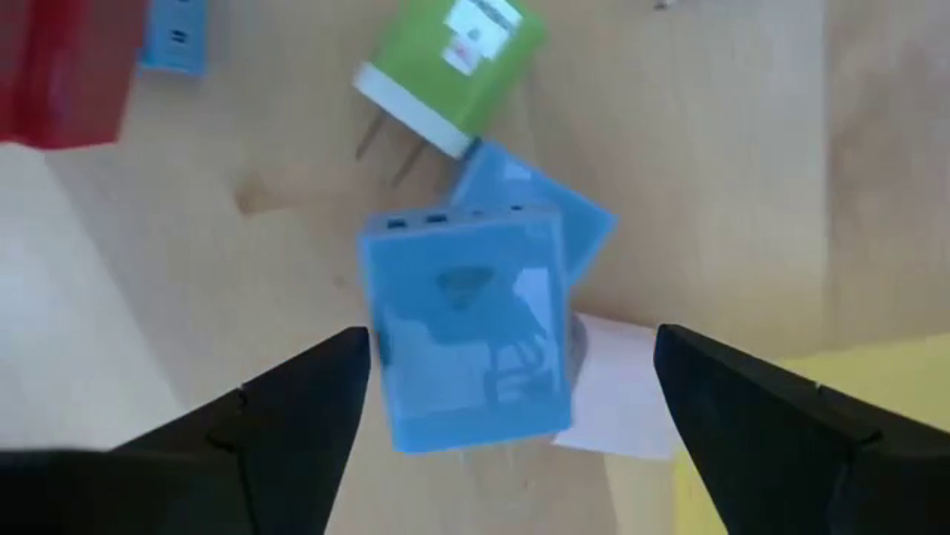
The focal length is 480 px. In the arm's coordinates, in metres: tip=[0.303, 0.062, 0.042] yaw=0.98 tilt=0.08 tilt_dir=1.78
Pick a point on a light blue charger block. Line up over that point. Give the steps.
Light blue charger block: pixel (172, 46)
Spot straight below the gripper: (521, 349)
Offset right in the image ≈ -0.085 m
Offset up in the image ≈ 0.067 m
Image right, in the arm's axes = (cos(yaw), sin(yaw)) = (cos(0.98), sin(0.98)) = (0.557, 0.830)
Image up, in the arm's axes = (-sin(yaw), cos(yaw)) = (-0.830, 0.557)
Move = offset right · image right + offset up · image up = -0.085 · (0.557, 0.830) + 0.067 · (-0.830, 0.557) = (-0.103, -0.033) m
Goal = tip + move = (0.303, 0.062) + (-0.103, -0.033) = (0.200, 0.029) m
Distance to move = √((-0.103)² + (-0.033)²) = 0.108 m
Lined up to begin with (within 0.02 m)? 0.108 ≥ 0.02, so no
